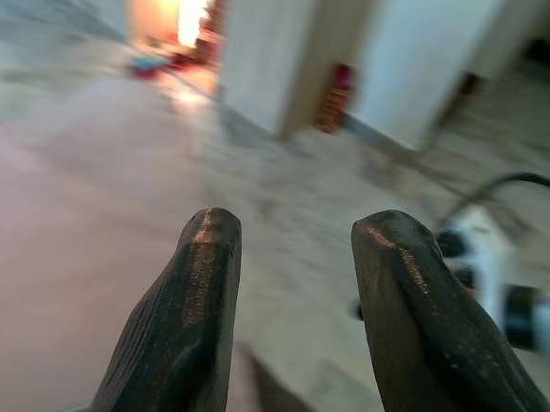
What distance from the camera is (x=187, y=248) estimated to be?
75mm

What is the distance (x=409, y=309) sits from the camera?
0.06 meters

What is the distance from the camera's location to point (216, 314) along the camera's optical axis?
62 mm

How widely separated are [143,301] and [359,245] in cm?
5.2

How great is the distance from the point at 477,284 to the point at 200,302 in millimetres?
294

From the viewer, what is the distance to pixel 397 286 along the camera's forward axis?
0.07 metres

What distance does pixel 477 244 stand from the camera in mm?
293

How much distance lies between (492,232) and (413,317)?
10.71 inches

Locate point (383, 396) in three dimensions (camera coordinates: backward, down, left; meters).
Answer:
(-0.077, 0.038, -0.022)

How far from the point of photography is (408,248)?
0.246ft

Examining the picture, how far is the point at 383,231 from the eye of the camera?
0.08m

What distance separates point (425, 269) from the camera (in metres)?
0.07

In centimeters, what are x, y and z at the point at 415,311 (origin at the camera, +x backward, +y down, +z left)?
(-6.3, 1.7, -2.3)

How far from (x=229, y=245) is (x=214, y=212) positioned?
0.02m

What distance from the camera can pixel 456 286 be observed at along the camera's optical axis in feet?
0.22

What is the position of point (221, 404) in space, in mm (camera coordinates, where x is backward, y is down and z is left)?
(-69, 36, 10)
